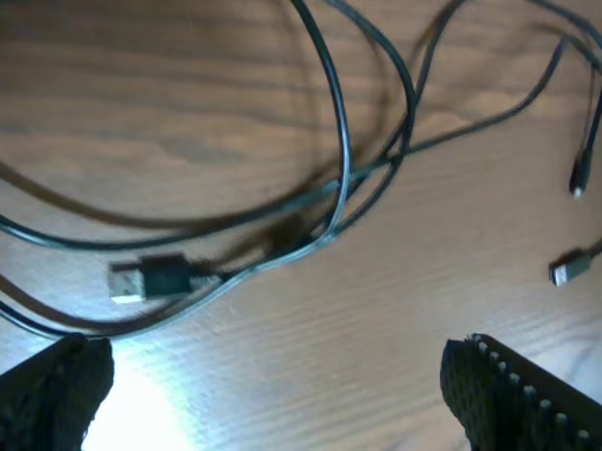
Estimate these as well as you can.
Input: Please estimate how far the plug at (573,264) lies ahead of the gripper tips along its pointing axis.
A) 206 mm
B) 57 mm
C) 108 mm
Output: A
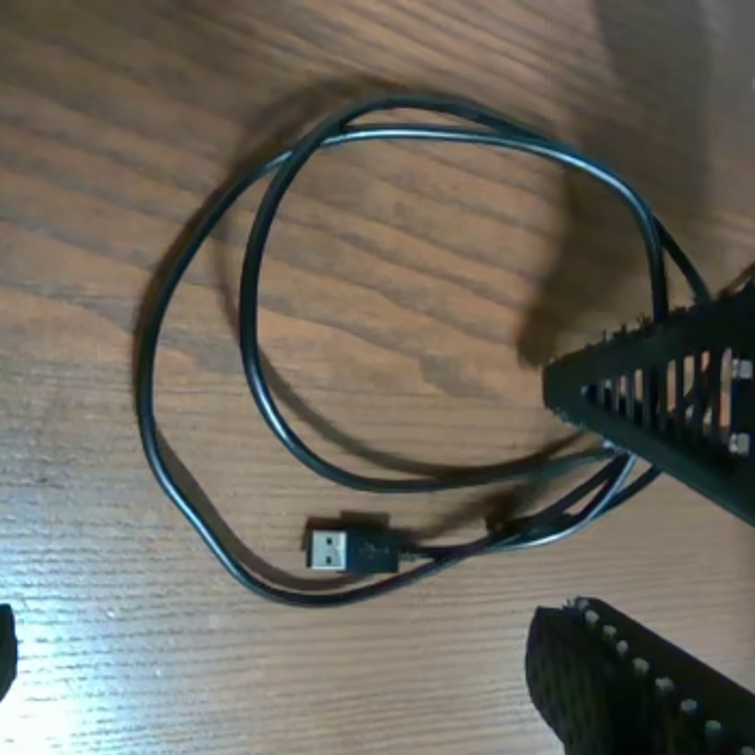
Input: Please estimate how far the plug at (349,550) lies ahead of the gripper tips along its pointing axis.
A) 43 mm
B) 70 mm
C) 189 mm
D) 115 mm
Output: D
